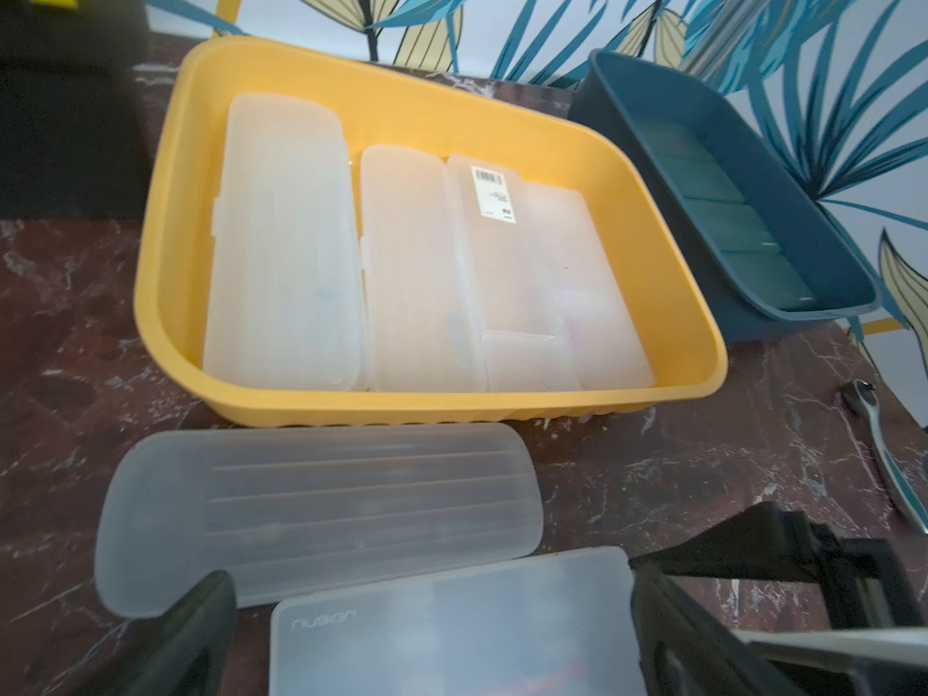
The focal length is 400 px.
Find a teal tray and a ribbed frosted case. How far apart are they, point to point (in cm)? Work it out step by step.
Teal tray: at (828, 260), depth ≈ 45.0 cm
Ribbed frosted case: at (318, 501), depth ≈ 20.6 cm
Difference in the image plane ≈ 53.2 cm
Depth difference = 45.0 - 20.6 = 24.4 cm
Distance = √(difference in the image plane² + depth difference²) = √(53.2² + 24.4²) = 58.5 cm
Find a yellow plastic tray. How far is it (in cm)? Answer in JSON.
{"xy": [169, 249], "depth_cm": 18.5}
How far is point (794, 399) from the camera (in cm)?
41.0
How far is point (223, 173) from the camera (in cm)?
24.0
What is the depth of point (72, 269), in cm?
23.2
